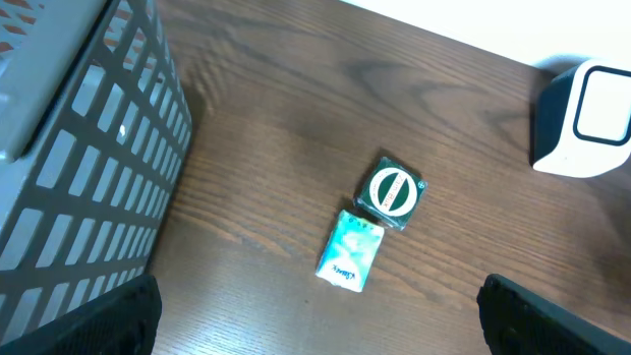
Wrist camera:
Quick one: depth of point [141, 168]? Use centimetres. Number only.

25.4

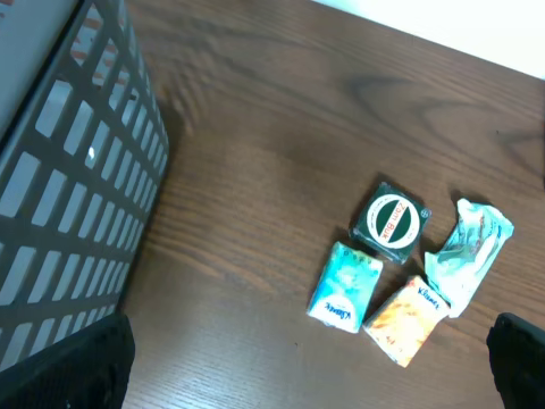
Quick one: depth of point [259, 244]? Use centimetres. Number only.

38.8

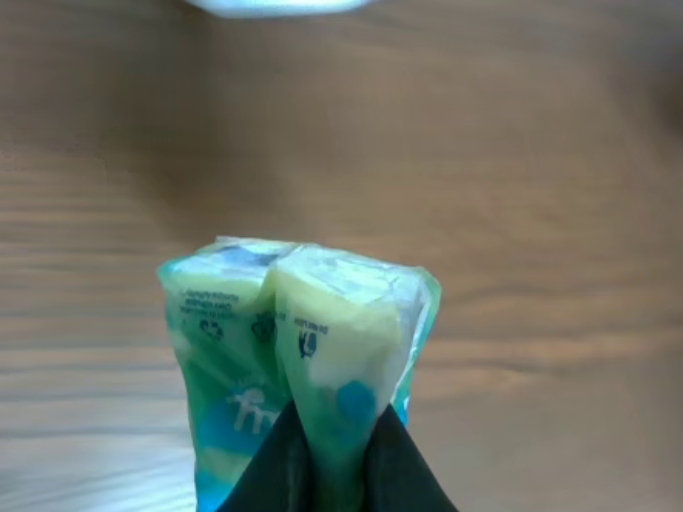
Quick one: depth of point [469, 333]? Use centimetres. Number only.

27.5

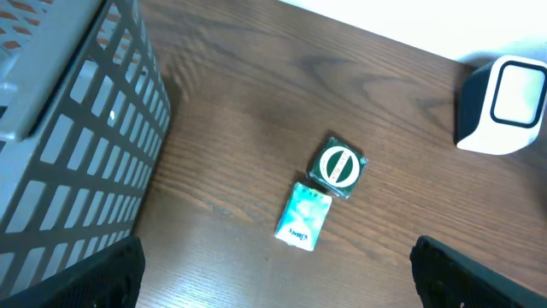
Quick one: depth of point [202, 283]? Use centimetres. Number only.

35.1

